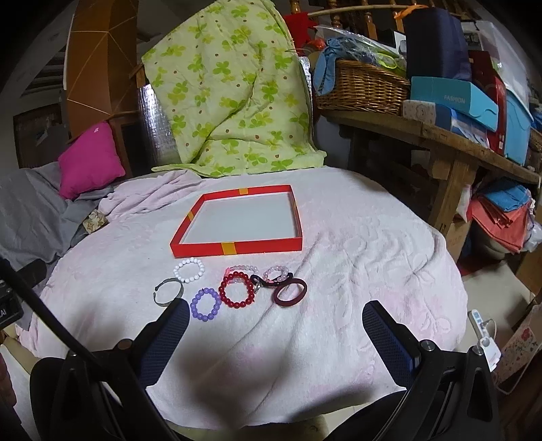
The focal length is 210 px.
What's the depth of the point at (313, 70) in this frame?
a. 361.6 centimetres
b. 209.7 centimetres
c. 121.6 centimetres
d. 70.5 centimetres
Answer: d
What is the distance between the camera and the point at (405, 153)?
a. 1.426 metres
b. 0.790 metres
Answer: b
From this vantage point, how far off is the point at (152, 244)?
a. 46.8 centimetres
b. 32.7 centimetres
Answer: a
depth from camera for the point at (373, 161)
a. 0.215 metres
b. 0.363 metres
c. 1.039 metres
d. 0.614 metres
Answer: c
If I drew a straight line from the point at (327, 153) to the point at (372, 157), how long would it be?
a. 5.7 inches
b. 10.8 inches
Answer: b
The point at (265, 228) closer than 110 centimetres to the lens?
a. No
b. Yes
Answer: b
